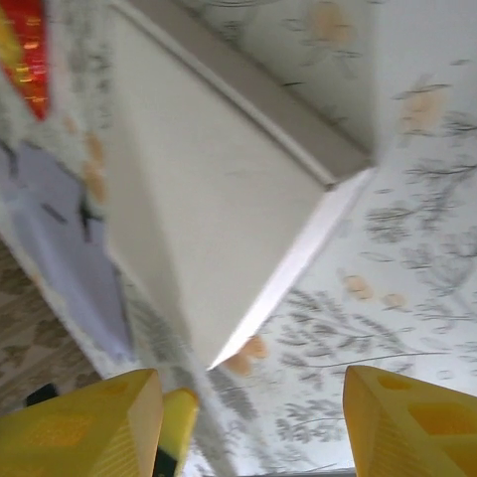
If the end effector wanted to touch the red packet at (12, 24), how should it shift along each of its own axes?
left: 16.9 cm, then up: 9.4 cm, then forward: 24.7 cm
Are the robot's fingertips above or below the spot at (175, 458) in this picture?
above
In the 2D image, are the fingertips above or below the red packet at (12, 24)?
below
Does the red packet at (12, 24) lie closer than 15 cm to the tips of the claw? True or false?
false
